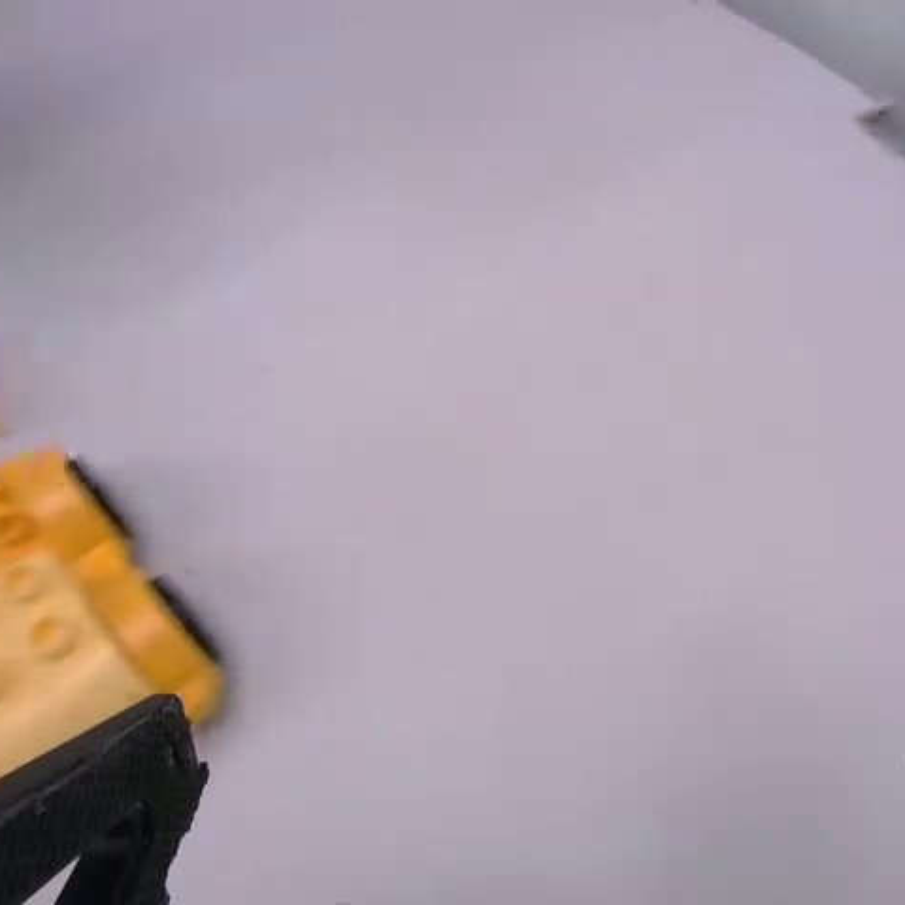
hmm, the yellow car at <63, 632>... left of my hand or right?
Answer:
Left
How much further along its pointing direction must the tool tip go to reach the level of the yellow car at <63, 632>?
Answer:
Around 2.2 inches
